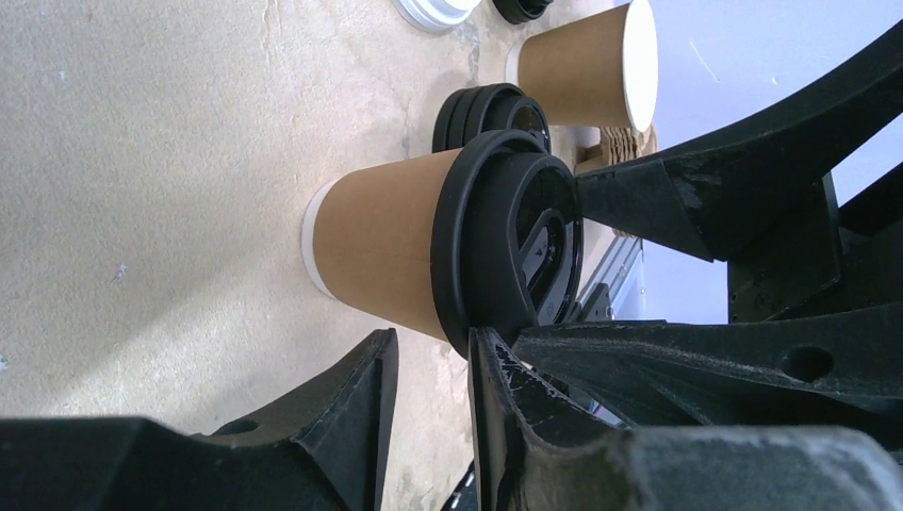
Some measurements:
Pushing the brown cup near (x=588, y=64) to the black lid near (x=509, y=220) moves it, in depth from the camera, closer
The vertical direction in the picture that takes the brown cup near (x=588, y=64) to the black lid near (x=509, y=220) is down.
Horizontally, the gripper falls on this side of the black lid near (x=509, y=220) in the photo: left
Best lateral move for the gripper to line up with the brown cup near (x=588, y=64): right.
